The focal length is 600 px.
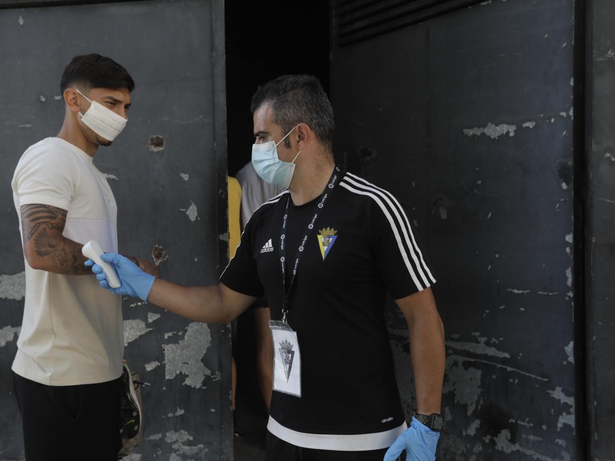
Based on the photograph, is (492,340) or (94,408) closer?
(94,408)

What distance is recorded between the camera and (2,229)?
133 inches

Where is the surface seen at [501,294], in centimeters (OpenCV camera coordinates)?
(103, 34, 319)

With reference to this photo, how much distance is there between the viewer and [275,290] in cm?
197

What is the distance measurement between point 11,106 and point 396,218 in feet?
8.29

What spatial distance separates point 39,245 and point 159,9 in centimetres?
191

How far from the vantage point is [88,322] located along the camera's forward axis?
6.70 ft

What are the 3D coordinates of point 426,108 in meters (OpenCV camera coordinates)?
(0.69, -0.71, 3.48)

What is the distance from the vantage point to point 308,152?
2.07 meters

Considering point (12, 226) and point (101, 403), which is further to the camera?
point (12, 226)

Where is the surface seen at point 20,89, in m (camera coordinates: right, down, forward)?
(-1.60, -0.79, 3.35)

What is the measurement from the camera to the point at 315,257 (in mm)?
1862

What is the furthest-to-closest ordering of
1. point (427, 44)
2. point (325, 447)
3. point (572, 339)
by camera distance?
point (427, 44)
point (572, 339)
point (325, 447)

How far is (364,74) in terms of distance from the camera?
381 centimetres

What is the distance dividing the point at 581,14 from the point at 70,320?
2.63 m

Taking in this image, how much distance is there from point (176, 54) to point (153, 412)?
2.01 metres

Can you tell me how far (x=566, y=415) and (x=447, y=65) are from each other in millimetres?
1936

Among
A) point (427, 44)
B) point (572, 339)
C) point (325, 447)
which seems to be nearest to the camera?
point (325, 447)

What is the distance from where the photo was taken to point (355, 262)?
1.84 meters

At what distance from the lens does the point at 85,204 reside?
208cm

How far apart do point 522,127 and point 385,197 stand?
1.53 meters

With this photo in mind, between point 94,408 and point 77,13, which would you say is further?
point 77,13

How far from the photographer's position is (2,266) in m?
3.38
